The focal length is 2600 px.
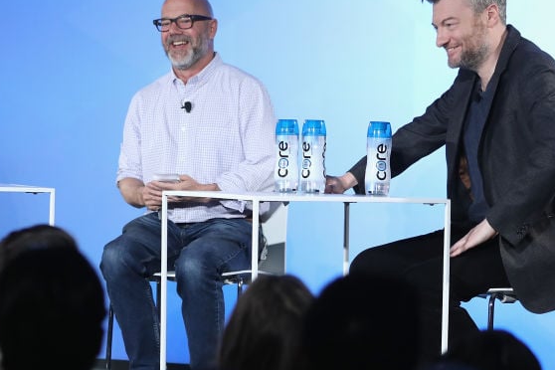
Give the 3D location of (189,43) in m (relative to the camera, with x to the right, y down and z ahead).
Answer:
(-0.32, -0.51, 9.41)

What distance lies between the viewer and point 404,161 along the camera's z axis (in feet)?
29.5

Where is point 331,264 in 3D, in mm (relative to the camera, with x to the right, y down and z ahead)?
(239, 348, 11453)

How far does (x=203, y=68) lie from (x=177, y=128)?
272 mm

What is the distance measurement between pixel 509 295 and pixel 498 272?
1.06ft

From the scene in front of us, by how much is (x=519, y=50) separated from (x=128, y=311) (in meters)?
1.61

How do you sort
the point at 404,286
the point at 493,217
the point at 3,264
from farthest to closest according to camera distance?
the point at 493,217 > the point at 3,264 > the point at 404,286

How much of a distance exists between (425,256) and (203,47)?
5.01 ft

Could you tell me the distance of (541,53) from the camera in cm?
828

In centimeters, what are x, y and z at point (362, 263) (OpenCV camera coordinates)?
(28, 25, 849)

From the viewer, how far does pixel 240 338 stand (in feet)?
14.5

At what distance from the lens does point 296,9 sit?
11.5 metres

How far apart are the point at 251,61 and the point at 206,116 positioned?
2.29m

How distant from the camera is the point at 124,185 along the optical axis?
9.23m

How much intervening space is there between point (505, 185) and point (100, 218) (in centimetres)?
410

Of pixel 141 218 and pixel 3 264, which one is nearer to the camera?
pixel 3 264

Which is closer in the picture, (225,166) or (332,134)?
(225,166)

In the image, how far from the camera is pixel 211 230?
8.95 m

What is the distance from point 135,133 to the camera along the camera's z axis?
9661mm

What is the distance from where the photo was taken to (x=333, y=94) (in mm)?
11394

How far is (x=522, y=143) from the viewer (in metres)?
8.14

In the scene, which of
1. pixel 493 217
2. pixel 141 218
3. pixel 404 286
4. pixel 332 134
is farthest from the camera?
pixel 332 134

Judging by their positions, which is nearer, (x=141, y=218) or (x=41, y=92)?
(x=141, y=218)
